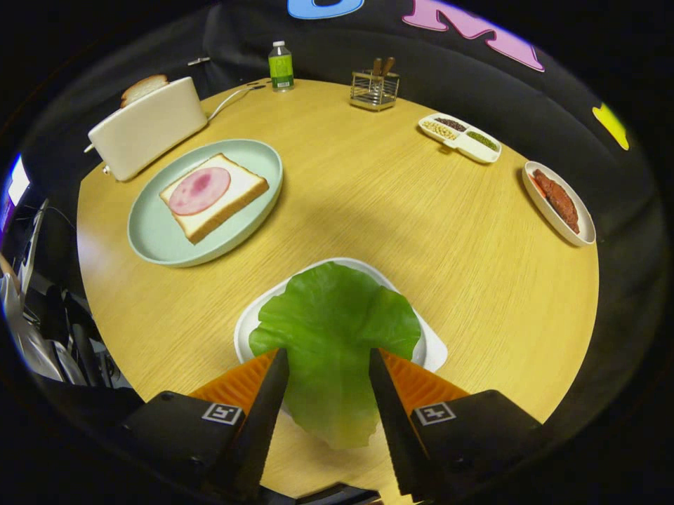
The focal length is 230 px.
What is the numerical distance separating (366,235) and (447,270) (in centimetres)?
9.0

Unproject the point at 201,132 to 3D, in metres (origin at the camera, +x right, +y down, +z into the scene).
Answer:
(-0.290, -0.301, 0.366)

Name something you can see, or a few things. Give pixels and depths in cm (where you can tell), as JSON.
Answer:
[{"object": "pale green plate", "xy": [149, 241], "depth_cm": 20.2}, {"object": "divided snack dish", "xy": [460, 137], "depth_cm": 31.9}, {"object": "green-labelled bottle", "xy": [281, 66]}, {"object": "round wooden table", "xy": [385, 211], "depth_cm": 24.3}, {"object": "wire utensil holder", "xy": [375, 90]}, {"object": "big green lettuce leaf", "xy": [331, 315]}]

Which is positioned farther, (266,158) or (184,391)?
(266,158)

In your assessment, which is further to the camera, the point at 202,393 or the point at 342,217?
the point at 342,217

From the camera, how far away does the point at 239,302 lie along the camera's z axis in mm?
187

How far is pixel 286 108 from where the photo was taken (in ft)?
1.345

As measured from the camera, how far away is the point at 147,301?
0.594 ft

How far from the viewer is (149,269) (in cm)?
20.0

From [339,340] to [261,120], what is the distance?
465mm

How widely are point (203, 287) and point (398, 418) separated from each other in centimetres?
20.3

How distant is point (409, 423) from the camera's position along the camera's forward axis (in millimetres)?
60

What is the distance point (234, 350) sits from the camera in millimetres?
164

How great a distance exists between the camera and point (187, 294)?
189 mm

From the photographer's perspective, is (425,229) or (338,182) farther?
(338,182)

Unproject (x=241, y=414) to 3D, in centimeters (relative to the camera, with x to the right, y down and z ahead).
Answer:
(-3.7, 7.1, 6.1)

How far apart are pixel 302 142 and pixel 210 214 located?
0.206 meters

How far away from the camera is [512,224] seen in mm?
235
